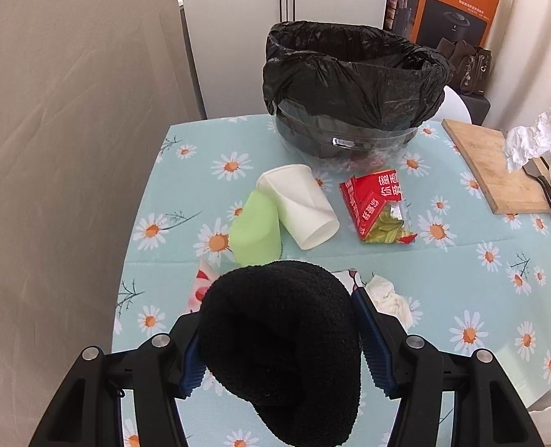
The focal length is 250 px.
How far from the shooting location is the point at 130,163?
2.138ft

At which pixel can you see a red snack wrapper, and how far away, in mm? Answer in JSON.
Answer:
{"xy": [378, 207], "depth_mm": 322}

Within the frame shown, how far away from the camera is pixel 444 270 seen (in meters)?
0.28

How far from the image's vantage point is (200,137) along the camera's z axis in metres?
0.44

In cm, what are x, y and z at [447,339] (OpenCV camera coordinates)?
(20.6, 14.0, 23.1)

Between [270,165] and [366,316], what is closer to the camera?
[366,316]

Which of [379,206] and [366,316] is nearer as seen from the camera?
[366,316]

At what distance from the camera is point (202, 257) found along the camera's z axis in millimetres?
311

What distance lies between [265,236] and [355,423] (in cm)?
22.0

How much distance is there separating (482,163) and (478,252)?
207 mm

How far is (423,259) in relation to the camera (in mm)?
292

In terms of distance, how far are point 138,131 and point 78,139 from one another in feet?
0.95

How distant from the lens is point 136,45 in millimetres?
573

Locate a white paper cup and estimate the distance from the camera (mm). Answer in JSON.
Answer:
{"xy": [302, 207], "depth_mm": 276}

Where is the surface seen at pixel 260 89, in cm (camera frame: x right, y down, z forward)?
(-9.2, -76.4, 130.5)

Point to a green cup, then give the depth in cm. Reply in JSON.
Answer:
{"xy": [255, 230], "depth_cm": 23.3}

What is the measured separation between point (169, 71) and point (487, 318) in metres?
1.21

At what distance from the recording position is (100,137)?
1.613 ft

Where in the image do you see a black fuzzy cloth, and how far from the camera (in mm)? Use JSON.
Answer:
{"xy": [283, 351], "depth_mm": 72}

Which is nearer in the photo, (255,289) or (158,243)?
(255,289)

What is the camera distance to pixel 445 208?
1.095 feet
